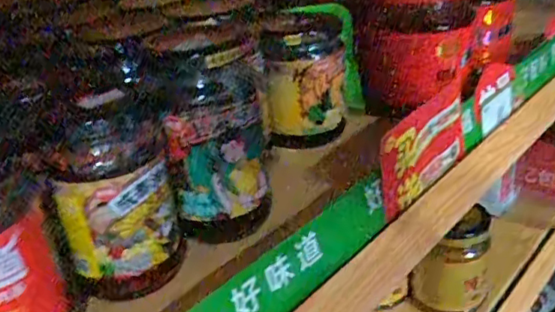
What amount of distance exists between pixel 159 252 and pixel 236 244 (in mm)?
58

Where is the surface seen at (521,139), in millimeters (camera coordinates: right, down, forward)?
(200, -13, 469)

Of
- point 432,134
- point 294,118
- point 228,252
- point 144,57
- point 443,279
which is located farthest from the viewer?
point 443,279

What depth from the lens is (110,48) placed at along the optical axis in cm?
30.3

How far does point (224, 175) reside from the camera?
1.021 ft

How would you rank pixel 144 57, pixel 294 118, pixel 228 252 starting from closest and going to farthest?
1. pixel 144 57
2. pixel 228 252
3. pixel 294 118

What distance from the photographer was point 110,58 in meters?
0.300

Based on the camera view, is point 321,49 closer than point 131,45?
No

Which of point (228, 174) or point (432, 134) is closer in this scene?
point (228, 174)

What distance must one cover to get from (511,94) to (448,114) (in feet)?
0.388

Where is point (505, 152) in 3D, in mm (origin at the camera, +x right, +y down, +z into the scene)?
(179, -3, 449)

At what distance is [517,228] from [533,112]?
237 mm

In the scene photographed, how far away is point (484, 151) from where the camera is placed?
43.2cm

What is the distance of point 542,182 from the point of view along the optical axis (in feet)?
2.390

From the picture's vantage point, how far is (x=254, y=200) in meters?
0.322

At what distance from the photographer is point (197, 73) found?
0.285 m

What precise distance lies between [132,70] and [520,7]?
44.0cm

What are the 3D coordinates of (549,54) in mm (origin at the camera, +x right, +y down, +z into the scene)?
(258, -96, 543)

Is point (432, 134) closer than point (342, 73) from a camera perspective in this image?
Yes

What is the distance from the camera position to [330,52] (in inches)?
16.37

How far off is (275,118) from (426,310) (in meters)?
0.279

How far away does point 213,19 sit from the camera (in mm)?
357

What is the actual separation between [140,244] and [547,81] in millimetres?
422
